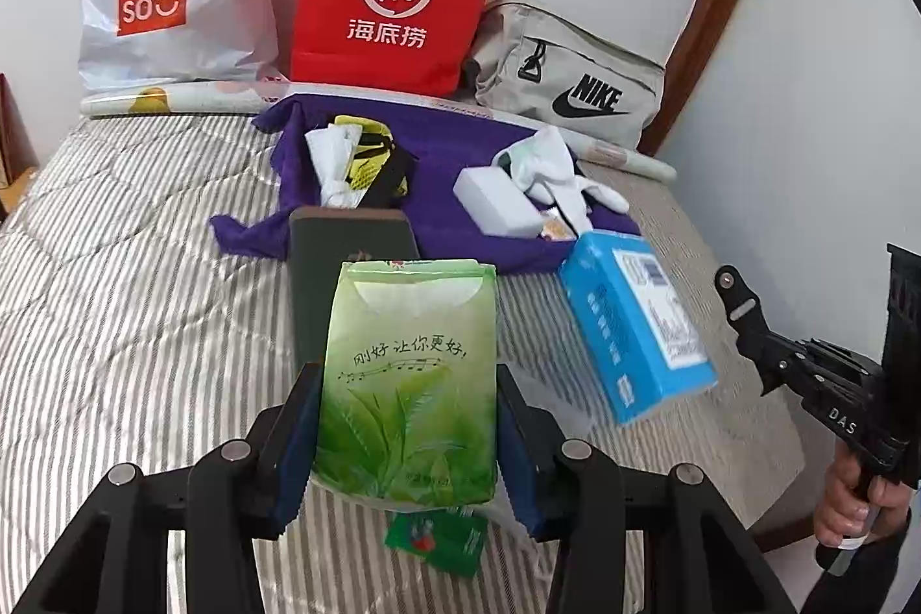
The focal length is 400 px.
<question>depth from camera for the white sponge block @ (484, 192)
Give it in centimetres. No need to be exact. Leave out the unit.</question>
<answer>34</answer>
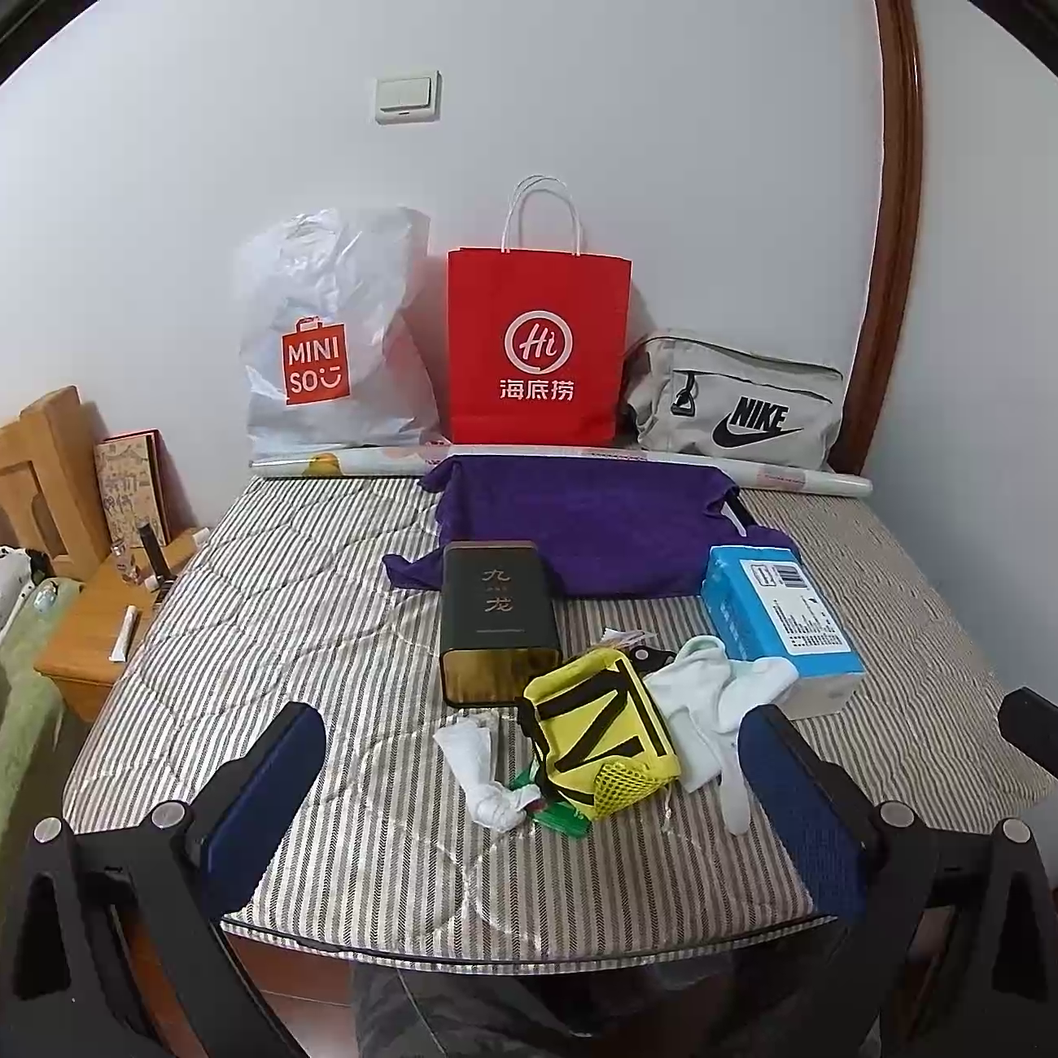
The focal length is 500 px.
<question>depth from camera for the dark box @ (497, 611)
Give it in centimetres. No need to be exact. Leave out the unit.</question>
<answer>34</answer>
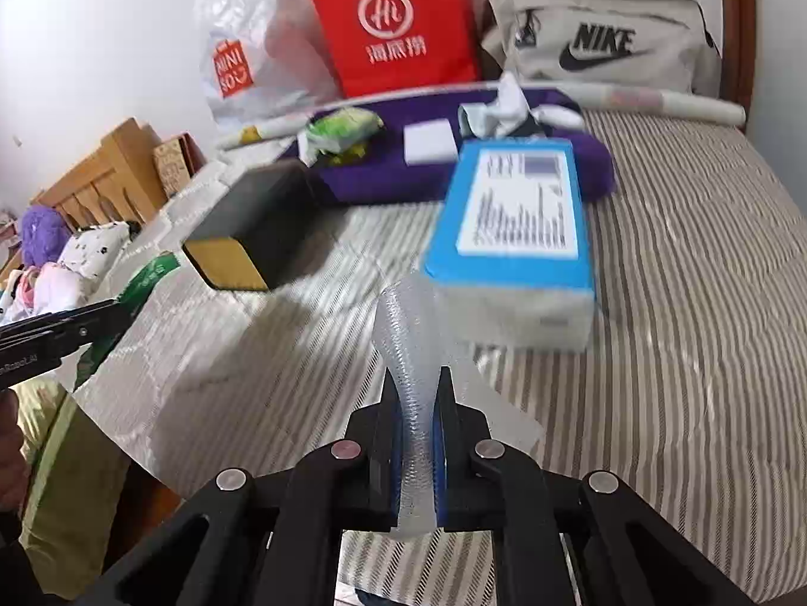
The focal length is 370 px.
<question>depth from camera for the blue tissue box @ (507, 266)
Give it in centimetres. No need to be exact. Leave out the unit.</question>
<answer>18</answer>
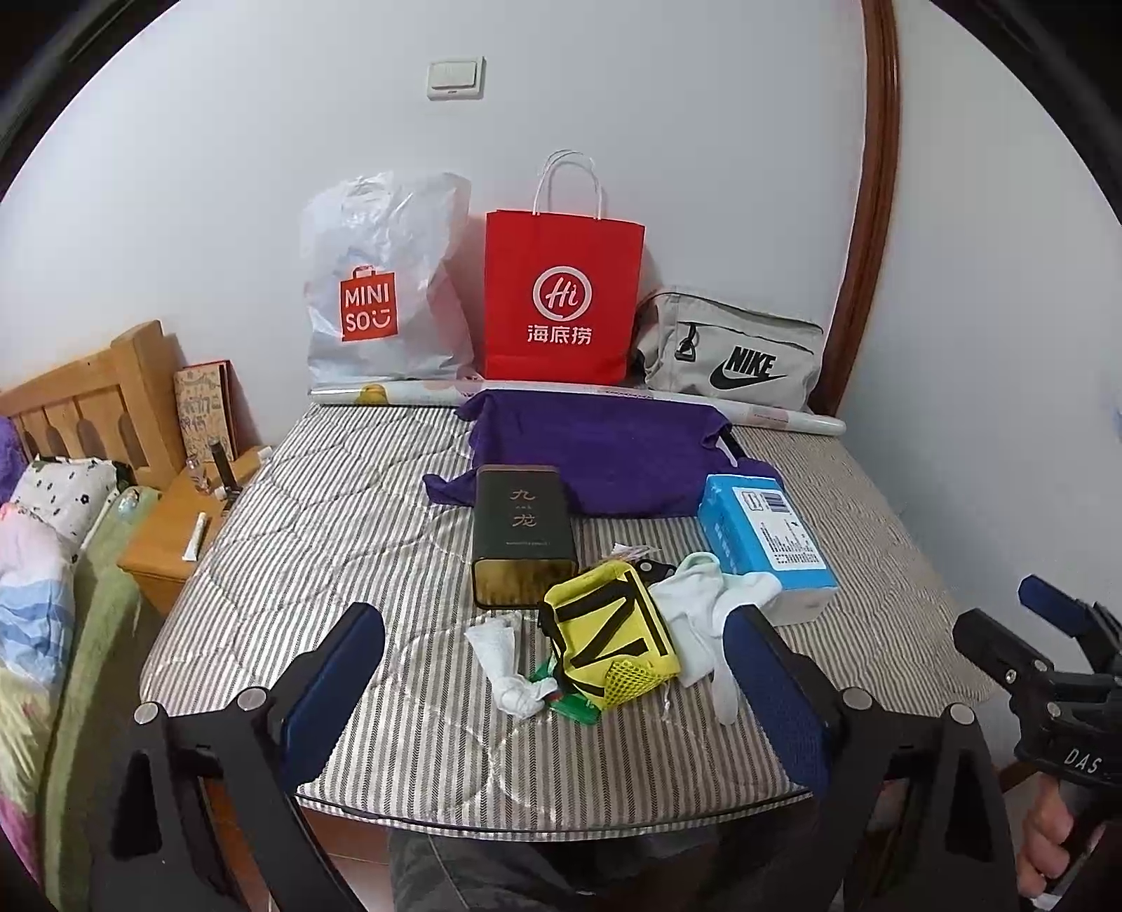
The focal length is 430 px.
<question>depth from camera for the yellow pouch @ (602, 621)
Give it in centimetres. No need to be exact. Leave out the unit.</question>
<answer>29</answer>
